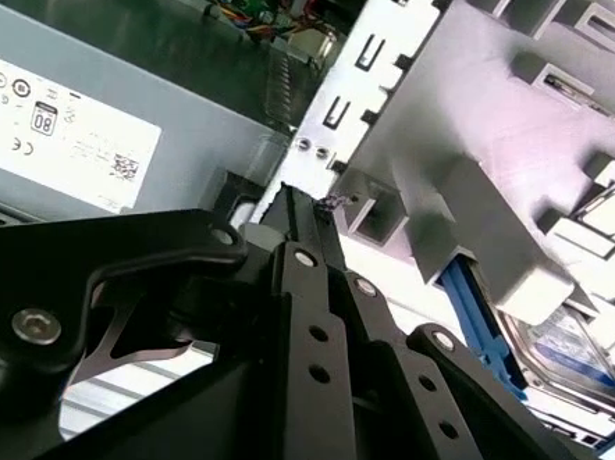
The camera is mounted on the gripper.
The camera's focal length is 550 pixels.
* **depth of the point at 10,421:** 6.8 centimeters.
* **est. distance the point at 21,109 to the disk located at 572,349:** 32.5 centimeters.
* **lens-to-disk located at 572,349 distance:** 34.3 centimeters.
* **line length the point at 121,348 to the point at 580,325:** 35.5 centimeters.
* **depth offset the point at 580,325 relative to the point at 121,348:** 27.8 centimeters.
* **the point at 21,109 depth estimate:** 19.8 centimeters.
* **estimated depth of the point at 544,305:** 26.9 centimeters.
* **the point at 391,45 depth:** 18.0 centimeters.
